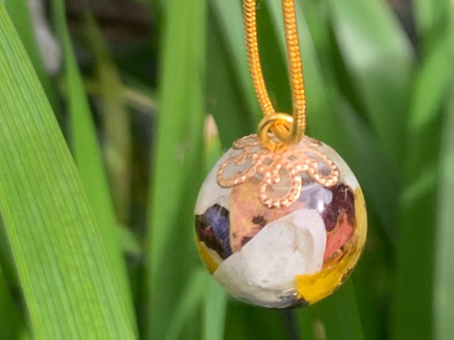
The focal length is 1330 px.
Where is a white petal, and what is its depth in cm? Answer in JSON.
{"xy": [275, 259], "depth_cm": 16.0}
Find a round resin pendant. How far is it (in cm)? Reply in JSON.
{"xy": [281, 223], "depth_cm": 16.1}
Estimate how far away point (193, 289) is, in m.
0.20
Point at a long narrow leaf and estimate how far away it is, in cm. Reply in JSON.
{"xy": [177, 128], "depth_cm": 20.8}
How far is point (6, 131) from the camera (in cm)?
14.4
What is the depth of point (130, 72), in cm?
31.1
